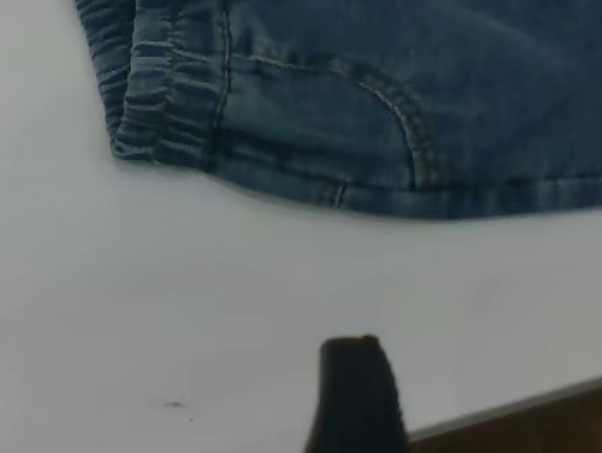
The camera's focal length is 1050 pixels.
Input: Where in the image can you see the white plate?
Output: This photo doesn't show any white plate.
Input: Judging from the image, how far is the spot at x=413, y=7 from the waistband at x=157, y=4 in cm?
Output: The distance is about 11.6 cm.
